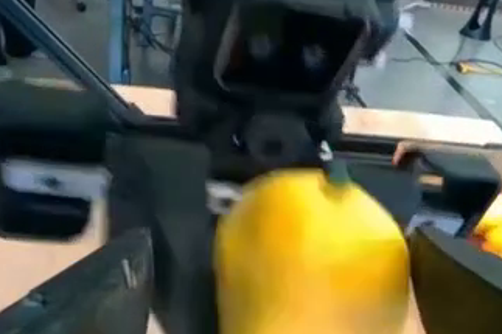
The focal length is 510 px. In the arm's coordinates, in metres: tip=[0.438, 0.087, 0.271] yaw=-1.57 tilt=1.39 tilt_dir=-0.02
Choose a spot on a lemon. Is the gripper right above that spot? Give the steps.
Lemon: pixel (311, 297)
Going straight down, the gripper lands at: (280, 258)
Offset right in the image: about 0.005 m
Offset up in the image: about -0.013 m
Image right, in the arm's axes = (cos(yaw), sin(yaw)) = (cos(-1.57), sin(-1.57)) = (0.001, -1.000)
Image up, in the arm's axes = (-sin(yaw), cos(yaw)) = (1.000, 0.001)
Move = offset right * image right + offset up * image up = 0.005 * (0.001, -1.000) + (-0.013) * (1.000, 0.001) = (-0.013, -0.005) m
New position = tip + move = (0.438, 0.087) + (-0.013, -0.005) = (0.425, 0.082) m
Distance to move = sqrt((-0.013)^2 + (-0.005)^2) = 0.014 m
Lined up (within 0.02 m)? 0.014 < 0.02, so yes
